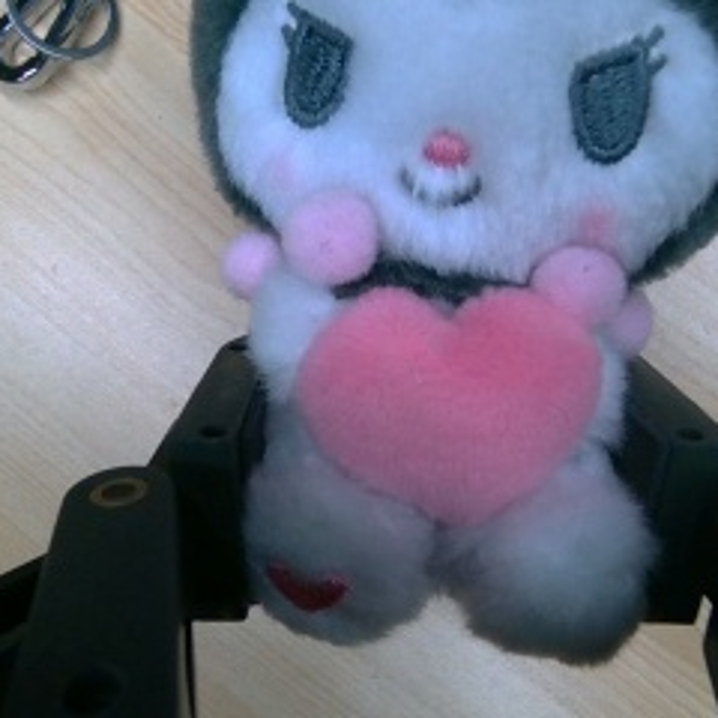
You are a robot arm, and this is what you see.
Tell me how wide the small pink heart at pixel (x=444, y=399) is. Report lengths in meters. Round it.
Approx. 0.03 meters
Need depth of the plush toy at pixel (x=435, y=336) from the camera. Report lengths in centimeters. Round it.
Approx. 7 centimeters
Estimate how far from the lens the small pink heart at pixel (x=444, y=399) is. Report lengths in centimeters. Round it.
Approx. 7 centimeters
